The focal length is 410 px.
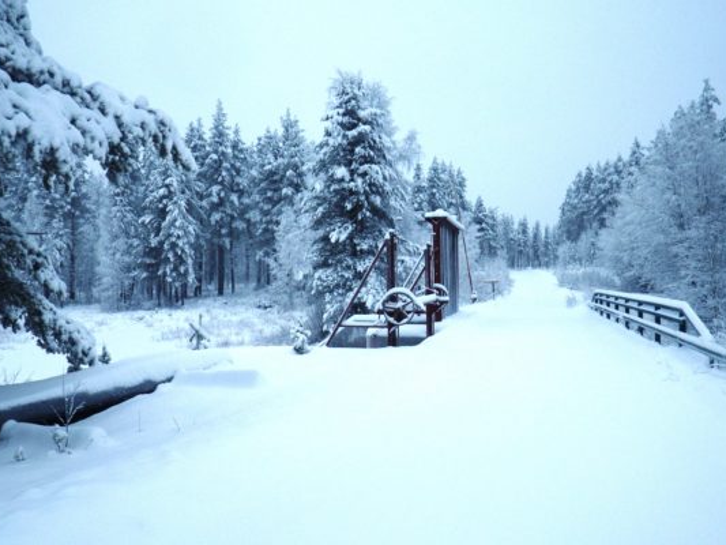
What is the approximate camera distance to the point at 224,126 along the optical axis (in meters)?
37.1

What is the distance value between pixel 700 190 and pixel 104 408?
89.3 feet

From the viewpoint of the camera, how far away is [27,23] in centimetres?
430

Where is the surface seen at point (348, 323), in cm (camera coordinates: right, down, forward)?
(-38, 128, 1022)

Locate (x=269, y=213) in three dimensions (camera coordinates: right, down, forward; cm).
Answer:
(-857, -539, 3710)

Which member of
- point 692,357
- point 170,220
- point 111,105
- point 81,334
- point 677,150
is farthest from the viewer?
point 170,220

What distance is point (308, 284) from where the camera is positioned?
1696cm

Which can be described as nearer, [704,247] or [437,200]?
[704,247]

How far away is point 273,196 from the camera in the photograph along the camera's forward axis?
36.7 metres

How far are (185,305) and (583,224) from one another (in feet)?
204

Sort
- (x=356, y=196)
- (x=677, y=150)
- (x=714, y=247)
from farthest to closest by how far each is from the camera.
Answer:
(x=677, y=150)
(x=714, y=247)
(x=356, y=196)

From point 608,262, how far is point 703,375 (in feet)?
112

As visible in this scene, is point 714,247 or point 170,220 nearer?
point 714,247

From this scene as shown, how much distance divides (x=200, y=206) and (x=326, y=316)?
85.2ft

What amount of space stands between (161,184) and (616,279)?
119 ft

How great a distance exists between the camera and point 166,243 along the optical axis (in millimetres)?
31140

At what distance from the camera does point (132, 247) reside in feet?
113

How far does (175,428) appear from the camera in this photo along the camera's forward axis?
3.85 m

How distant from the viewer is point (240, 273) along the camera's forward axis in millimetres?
53849

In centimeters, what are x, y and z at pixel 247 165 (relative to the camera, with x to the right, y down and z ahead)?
(-1148, -1058, 4039)

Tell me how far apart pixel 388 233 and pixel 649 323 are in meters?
5.45

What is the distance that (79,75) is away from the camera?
3864mm

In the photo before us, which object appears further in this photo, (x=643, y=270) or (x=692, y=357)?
(x=643, y=270)
